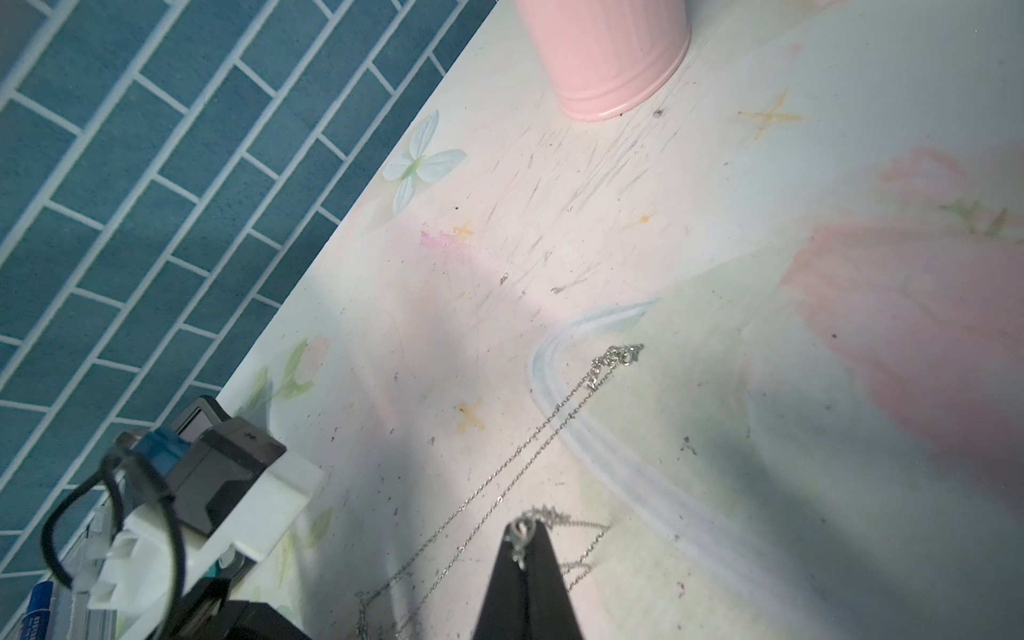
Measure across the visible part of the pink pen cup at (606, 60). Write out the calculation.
Physical span ~ 8.4 cm
Endpoints: (542, 60), (681, 60)
Span in pixels = 681 - 542 = 139 px
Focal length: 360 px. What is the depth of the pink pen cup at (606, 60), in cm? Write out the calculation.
Depth = focal length * physical span / span in pixels = 360 * 8.4 / 139 = 21.8 cm
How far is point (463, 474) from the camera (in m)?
0.200
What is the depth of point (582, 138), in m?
0.246
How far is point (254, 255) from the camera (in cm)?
40.8
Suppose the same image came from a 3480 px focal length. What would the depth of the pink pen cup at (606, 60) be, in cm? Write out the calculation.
Depth = focal length * physical span / span in pixels = 3480 * 8.4 / 139 = 210.3 cm
